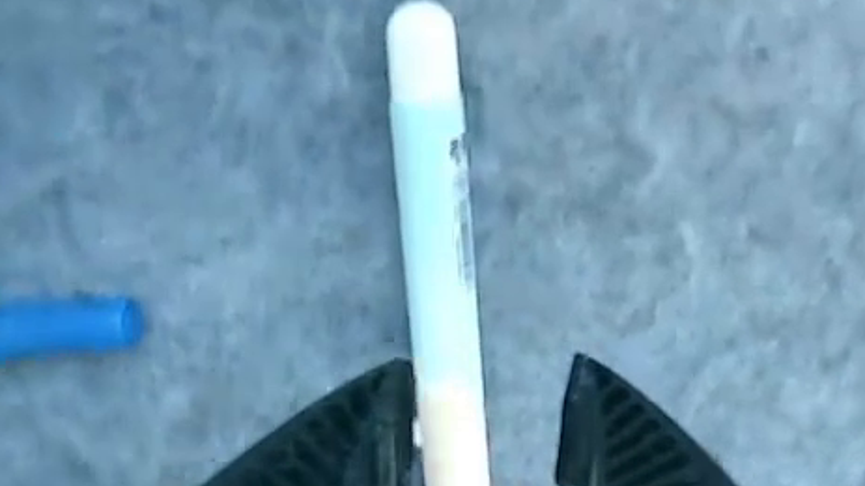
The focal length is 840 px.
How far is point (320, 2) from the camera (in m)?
0.141
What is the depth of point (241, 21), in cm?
14.2
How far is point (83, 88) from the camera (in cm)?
14.6
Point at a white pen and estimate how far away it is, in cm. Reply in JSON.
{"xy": [426, 150], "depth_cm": 13.6}
